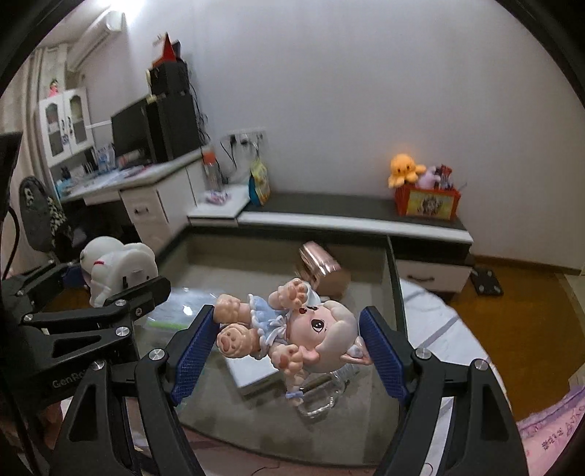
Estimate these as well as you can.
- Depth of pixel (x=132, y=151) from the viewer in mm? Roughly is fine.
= 1160
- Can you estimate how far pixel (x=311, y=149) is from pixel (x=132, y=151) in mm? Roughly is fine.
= 1201
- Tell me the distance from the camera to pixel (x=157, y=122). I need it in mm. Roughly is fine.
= 849
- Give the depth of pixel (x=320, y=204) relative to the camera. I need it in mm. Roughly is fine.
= 1120
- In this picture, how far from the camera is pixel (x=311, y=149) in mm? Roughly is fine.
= 1101
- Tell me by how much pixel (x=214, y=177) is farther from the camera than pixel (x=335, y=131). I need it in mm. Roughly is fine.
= 199
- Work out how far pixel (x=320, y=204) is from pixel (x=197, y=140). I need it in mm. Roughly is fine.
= 789
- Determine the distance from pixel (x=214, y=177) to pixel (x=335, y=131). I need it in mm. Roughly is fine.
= 717
